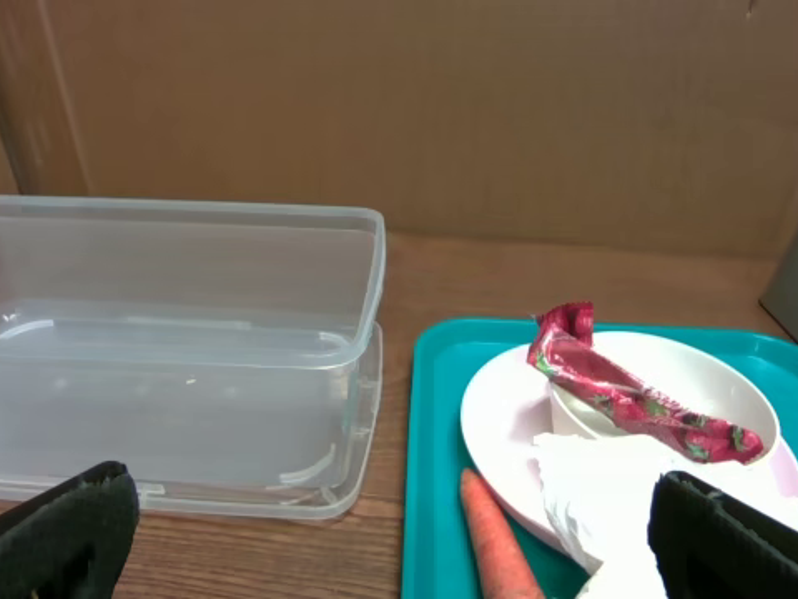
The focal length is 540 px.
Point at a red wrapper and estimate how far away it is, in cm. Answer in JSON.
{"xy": [710, 440], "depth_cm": 27.9}
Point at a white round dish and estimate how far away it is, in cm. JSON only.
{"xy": [506, 393], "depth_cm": 35.6}
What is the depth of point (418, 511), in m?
0.28
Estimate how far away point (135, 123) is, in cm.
61.3
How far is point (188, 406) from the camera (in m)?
0.27
